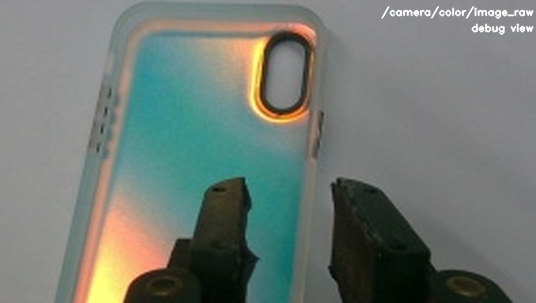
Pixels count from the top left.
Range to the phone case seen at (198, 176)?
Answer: 14.8 centimetres
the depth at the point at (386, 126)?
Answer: 14.8 centimetres
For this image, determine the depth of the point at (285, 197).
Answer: 14.4 centimetres
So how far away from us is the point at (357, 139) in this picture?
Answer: 14.8 centimetres
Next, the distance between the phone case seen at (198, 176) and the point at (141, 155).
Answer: 2.2 centimetres
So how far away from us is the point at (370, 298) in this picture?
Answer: 7.4 centimetres
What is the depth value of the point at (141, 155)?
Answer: 15.2 centimetres
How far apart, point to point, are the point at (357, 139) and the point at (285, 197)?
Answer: 3.0 centimetres
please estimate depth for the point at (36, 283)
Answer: 14.1 centimetres
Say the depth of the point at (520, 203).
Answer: 13.8 centimetres
